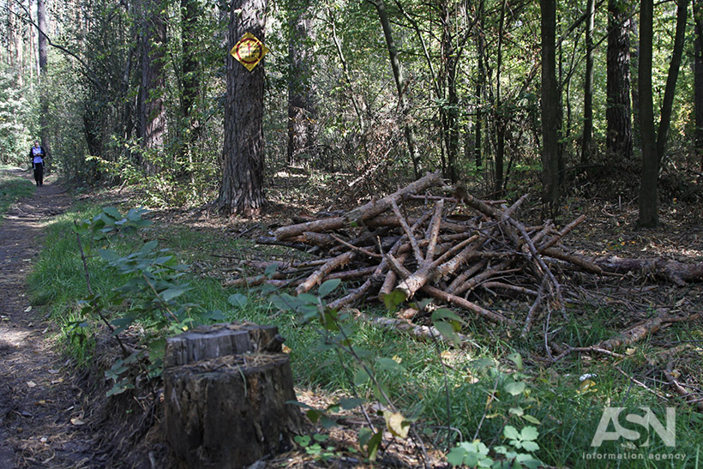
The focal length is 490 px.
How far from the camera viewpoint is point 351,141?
9133 millimetres

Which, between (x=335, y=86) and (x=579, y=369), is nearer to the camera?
(x=579, y=369)

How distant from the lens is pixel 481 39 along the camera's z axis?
928 centimetres

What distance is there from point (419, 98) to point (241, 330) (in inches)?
320

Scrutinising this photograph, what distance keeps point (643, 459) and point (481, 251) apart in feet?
9.46

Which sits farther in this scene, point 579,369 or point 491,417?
point 579,369

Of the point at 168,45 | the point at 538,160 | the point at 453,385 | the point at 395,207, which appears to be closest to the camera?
the point at 453,385

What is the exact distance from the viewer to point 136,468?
247 cm

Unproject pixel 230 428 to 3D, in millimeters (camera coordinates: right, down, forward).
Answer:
(-532, 850, 2129)

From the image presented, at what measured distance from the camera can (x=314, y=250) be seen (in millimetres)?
5488

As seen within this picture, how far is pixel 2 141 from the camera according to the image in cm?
4066

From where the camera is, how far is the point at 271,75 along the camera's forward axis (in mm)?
12648

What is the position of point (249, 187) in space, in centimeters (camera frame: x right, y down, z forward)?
(-202, -94, 966)

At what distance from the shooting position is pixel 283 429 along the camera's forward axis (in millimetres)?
2230

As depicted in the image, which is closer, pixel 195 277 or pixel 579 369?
pixel 579 369

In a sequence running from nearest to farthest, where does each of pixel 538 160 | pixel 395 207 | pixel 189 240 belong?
pixel 395 207 < pixel 189 240 < pixel 538 160

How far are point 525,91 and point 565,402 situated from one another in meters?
7.42

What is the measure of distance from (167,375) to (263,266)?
320 centimetres

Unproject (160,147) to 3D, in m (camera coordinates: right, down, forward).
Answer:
(-5.34, -2.45, 13.59)

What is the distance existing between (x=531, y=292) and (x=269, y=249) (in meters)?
3.71

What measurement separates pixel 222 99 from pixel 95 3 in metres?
11.7

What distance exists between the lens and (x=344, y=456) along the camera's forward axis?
2.13 meters

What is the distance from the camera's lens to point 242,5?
930 centimetres
